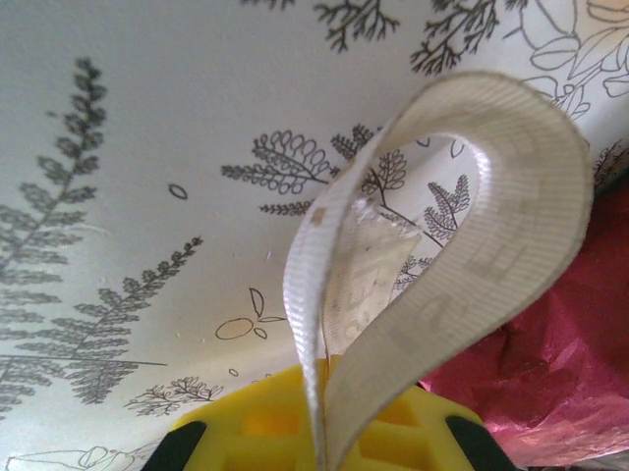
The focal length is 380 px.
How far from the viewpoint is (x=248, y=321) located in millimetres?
83

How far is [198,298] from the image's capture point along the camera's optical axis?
69 mm

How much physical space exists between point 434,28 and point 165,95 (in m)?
0.035

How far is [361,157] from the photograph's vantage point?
59mm

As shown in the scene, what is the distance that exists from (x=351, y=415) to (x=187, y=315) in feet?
0.114

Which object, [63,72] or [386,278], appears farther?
[386,278]

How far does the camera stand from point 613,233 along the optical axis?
0.329ft

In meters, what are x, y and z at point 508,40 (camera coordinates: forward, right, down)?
(0.057, 0.029, -0.029)

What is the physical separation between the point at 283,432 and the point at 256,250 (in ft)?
0.116

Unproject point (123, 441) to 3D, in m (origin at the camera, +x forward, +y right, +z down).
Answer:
(0.099, -0.051, 0.054)

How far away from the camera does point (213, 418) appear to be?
0.214 ft

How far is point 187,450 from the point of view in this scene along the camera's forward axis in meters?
0.057

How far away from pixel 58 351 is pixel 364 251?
5.8 centimetres

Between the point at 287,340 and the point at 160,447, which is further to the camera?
the point at 287,340

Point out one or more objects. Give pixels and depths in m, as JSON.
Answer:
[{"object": "ribbon", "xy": [491, 245], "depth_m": 0.062}]

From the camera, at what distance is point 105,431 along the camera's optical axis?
3.58 inches

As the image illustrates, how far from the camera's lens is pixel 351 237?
0.245 feet

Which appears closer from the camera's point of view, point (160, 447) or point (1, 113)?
point (1, 113)
